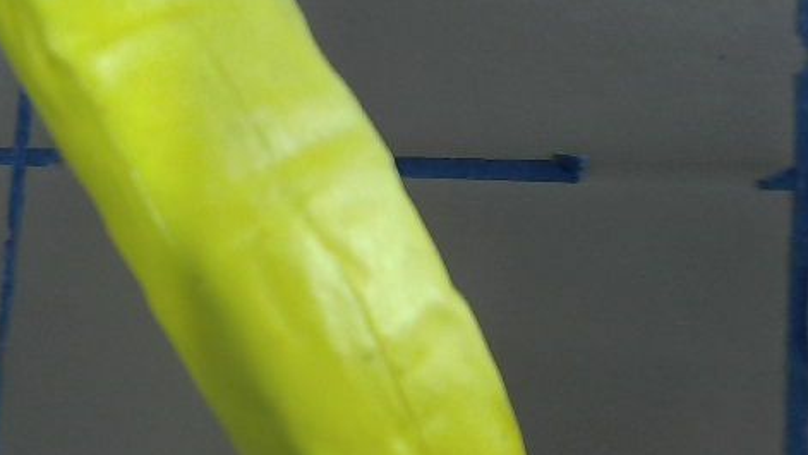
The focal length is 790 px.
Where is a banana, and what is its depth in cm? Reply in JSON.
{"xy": [242, 181], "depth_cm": 10.4}
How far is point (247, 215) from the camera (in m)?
0.104
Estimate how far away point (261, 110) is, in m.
0.105
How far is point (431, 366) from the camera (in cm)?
10.8
